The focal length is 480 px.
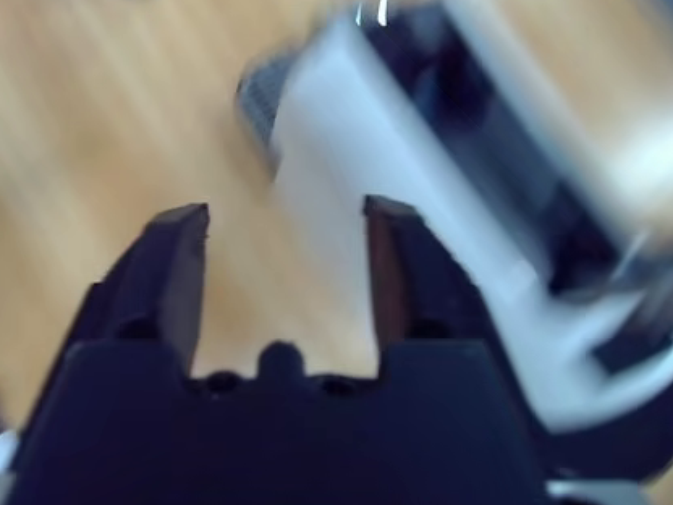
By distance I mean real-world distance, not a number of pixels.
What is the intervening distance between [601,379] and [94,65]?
404 mm

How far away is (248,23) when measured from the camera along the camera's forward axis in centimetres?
40.4

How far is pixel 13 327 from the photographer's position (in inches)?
13.75

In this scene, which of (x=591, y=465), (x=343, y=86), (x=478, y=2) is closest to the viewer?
(x=343, y=86)

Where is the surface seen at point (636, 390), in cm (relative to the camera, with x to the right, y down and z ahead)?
(11.5, 5.3, 19.9)

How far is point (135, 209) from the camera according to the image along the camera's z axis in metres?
0.374

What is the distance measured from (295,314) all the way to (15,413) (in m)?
0.226

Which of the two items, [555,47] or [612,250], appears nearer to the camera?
[612,250]

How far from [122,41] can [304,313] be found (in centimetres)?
27.4

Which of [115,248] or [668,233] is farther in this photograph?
[668,233]

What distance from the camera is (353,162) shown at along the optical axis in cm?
21.1

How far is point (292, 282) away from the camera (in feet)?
1.299

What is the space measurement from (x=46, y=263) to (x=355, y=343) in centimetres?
25.5

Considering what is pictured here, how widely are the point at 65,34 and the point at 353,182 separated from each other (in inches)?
12.38

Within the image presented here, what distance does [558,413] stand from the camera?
20.7 cm

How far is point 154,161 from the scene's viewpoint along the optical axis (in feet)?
1.244

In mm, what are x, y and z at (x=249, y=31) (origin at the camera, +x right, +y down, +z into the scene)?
(-75, -192, 404)

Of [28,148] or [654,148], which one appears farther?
[654,148]

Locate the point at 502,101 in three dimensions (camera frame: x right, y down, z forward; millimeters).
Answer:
(68, -62, 202)

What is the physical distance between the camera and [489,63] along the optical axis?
0.203 meters

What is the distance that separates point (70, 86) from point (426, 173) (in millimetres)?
324

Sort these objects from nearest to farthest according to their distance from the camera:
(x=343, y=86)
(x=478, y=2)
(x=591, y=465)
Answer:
(x=343, y=86)
(x=591, y=465)
(x=478, y=2)

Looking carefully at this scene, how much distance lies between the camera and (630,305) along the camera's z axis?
0.656 ft
